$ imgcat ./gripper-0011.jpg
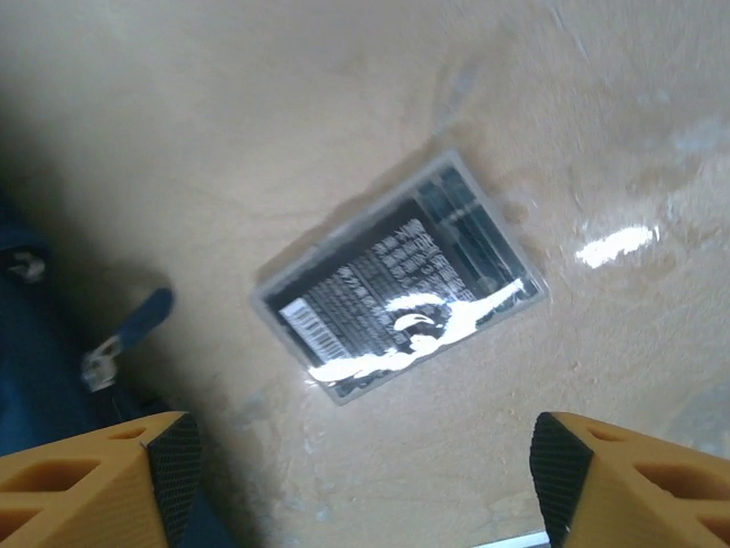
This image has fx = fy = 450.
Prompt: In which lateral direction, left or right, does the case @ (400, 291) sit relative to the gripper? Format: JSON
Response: {"value": "right"}

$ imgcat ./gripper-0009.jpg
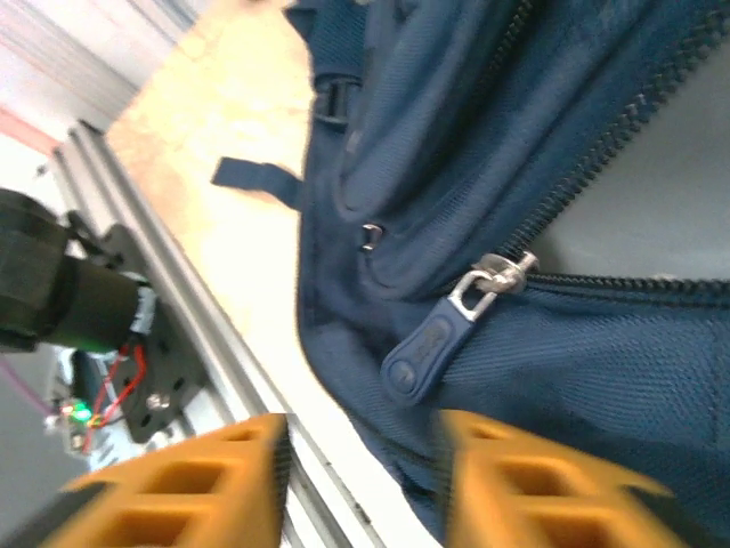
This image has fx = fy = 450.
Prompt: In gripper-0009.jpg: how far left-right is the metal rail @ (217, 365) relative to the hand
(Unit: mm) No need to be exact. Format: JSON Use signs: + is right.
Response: {"right_mm": -100}

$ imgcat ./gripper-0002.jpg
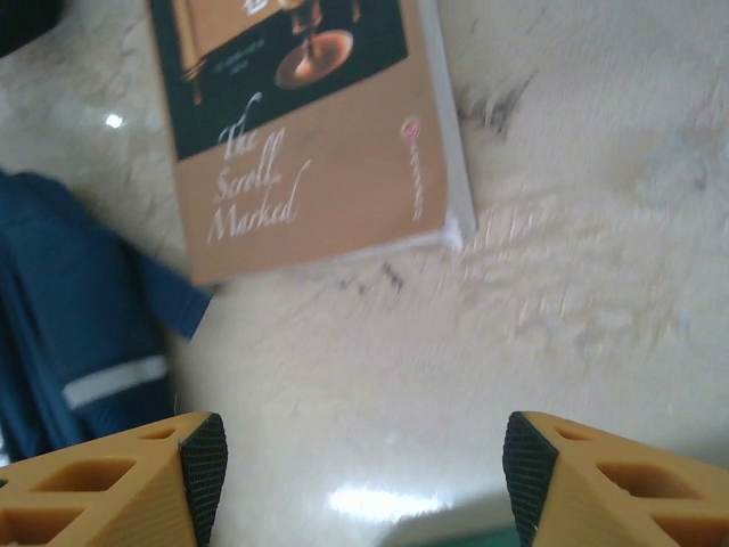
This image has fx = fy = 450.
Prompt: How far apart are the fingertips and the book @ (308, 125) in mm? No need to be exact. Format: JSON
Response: {"value_mm": 129}

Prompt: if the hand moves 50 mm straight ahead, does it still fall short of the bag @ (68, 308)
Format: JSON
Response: {"value": true}

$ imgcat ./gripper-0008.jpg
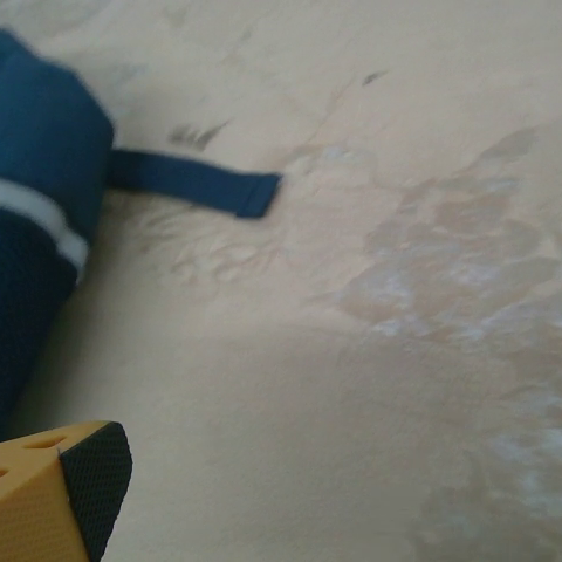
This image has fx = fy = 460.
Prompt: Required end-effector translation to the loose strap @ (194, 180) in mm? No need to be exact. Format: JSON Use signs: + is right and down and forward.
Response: {"right_mm": -78, "down_mm": -14, "forward_mm": 153}

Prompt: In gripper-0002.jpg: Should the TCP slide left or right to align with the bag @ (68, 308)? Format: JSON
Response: {"value": "left"}

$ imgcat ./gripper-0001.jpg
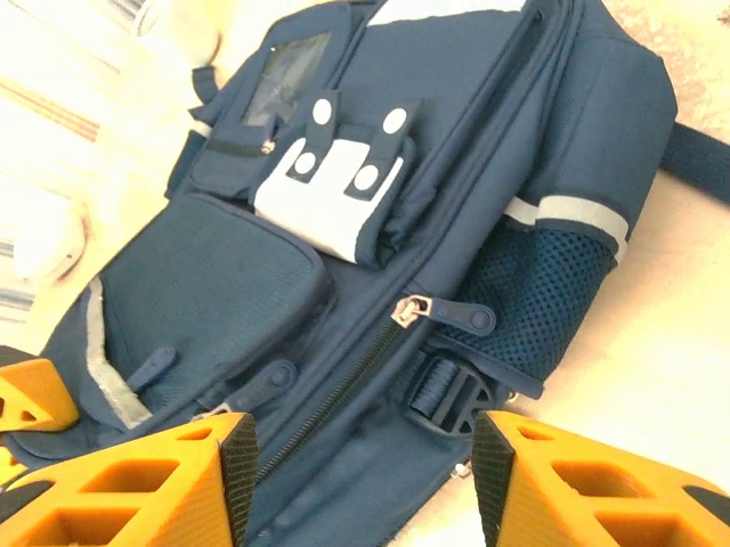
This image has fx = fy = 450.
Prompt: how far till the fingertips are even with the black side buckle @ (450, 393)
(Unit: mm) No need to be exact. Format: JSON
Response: {"value_mm": 79}

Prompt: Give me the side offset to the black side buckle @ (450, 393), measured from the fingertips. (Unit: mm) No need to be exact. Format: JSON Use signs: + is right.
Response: {"right_mm": 36}

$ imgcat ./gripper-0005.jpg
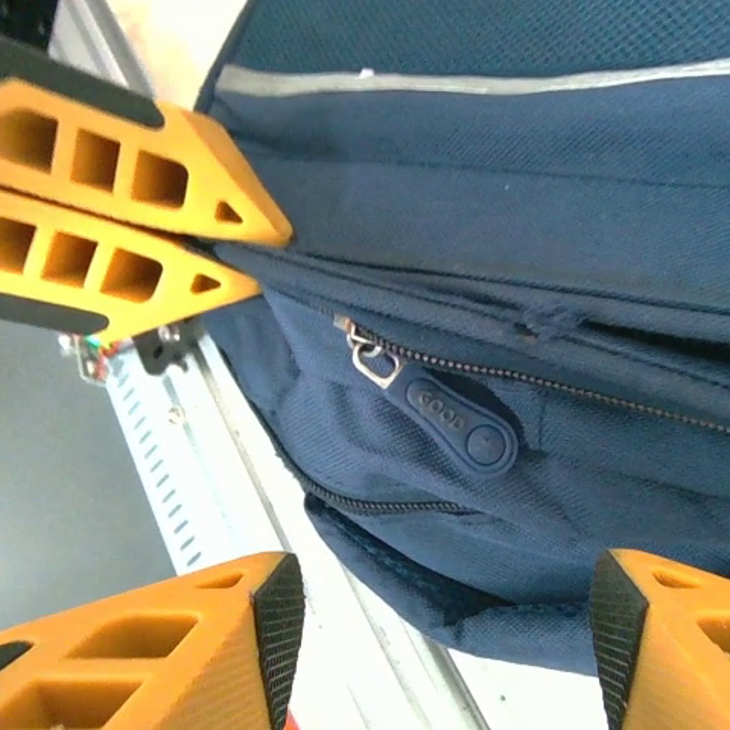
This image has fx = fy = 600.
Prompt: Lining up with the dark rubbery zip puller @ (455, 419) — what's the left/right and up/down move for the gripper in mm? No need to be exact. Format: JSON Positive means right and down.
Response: {"right_mm": 1, "down_mm": -9}

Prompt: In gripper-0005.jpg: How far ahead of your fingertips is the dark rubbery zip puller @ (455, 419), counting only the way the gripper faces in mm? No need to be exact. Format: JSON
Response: {"value_mm": 32}

